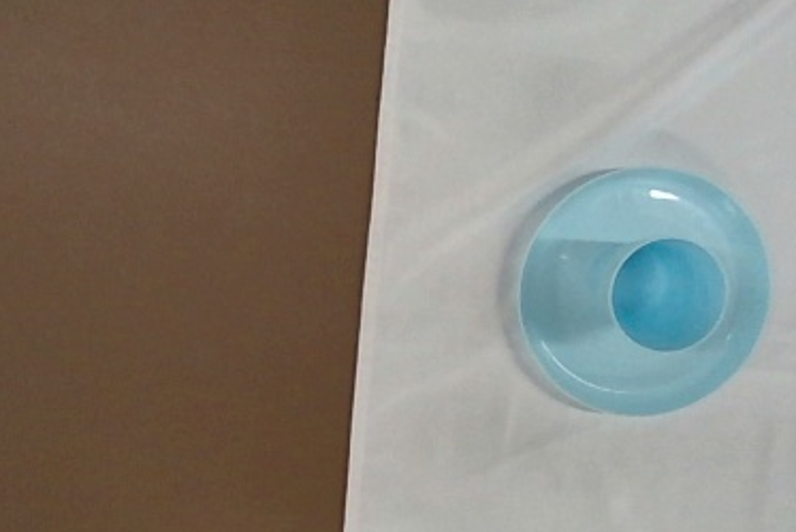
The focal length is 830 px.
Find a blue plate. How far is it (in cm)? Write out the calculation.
Pixel: (600, 368)
Opposite edges: (519, 291), (769, 291)
Apparent size = 769 - 519 = 250 px
Actual size ≈ 18.6 cm
Distance = focal length × actual size / apparent size = 830 × 18.6 / 250 = 61.8 cm
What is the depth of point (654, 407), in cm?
62.7
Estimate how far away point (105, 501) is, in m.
0.657
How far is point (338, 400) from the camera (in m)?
0.640
